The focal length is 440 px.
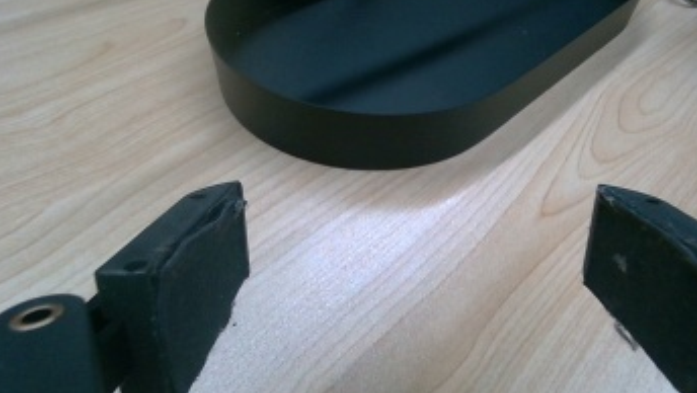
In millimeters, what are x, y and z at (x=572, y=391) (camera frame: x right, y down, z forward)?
(66, 58, 127)

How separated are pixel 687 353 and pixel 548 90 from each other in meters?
0.181

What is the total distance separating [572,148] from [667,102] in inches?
2.88

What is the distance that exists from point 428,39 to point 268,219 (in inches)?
5.82

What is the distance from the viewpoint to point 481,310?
144 mm

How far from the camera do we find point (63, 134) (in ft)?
0.631

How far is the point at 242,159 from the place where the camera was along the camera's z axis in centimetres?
18.6

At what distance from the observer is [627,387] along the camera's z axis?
0.128 metres

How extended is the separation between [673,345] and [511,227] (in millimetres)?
97

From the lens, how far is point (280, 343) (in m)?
0.137

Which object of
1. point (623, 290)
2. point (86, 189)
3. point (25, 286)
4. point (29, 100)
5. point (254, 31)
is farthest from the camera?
point (254, 31)

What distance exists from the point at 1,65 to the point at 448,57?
0.738 feet

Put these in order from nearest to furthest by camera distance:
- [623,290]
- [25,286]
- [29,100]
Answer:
1. [623,290]
2. [25,286]
3. [29,100]

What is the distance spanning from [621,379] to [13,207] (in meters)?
0.214

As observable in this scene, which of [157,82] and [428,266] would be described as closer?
[428,266]

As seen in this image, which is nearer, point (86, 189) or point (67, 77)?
point (86, 189)

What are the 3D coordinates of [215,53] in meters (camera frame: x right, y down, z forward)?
(-0.055, -0.060, 0.186)

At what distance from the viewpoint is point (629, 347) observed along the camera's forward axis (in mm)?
136

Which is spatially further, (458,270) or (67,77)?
(67,77)

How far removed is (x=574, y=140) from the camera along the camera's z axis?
0.197 metres

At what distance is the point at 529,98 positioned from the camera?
207 millimetres

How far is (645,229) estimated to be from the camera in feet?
0.243

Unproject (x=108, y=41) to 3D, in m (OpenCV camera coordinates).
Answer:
(-0.128, -0.083, 0.239)
